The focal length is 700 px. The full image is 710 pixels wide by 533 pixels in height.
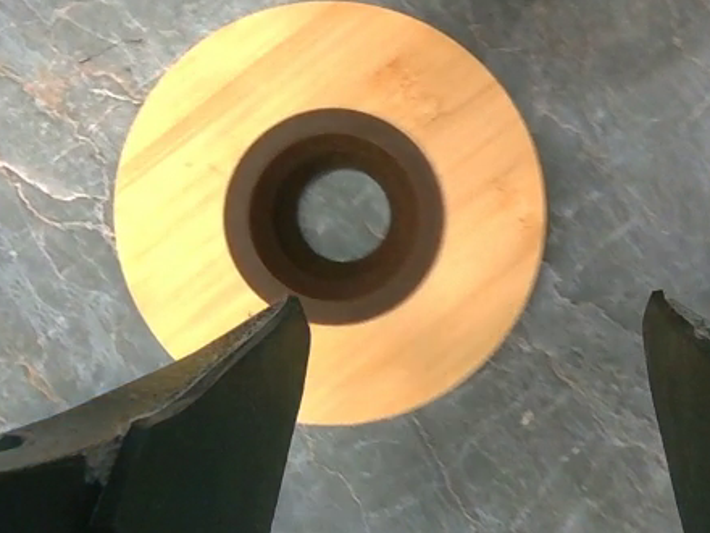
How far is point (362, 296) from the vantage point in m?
0.204

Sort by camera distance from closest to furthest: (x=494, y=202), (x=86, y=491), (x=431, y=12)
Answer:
(x=86, y=491), (x=494, y=202), (x=431, y=12)

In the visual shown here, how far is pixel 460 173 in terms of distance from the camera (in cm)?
19.7

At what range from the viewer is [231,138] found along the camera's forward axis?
0.200m

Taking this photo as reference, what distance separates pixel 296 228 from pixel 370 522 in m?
0.100

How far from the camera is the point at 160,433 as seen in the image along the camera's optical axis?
89 mm

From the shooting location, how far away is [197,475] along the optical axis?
9.9cm

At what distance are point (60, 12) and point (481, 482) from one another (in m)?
0.198

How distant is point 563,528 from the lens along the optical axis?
0.762 feet

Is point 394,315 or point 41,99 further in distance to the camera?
point 41,99

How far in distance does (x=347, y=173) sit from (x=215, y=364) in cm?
12.3

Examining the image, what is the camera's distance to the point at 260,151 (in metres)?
0.200

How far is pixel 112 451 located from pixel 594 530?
0.199 metres

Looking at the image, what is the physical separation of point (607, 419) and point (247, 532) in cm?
14.9

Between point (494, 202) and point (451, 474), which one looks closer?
point (494, 202)

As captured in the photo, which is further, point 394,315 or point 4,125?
point 4,125

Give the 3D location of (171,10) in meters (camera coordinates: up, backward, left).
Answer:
(0.078, -0.223, 0.055)

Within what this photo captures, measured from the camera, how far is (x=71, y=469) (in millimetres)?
72

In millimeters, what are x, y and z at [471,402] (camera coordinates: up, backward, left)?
(-45, -229, -39)

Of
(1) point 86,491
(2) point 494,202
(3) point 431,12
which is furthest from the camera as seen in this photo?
(3) point 431,12

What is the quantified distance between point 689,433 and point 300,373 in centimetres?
7.7

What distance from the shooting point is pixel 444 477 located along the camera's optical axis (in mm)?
233

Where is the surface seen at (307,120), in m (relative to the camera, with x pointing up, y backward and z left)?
(0.041, -0.198, 0.012)
